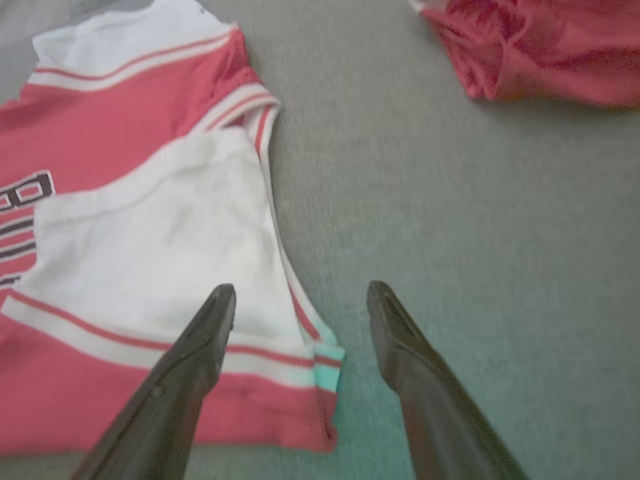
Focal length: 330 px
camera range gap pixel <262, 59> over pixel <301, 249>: 61 mm
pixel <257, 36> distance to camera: 230 mm
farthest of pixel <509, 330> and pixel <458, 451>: pixel <509, 330>
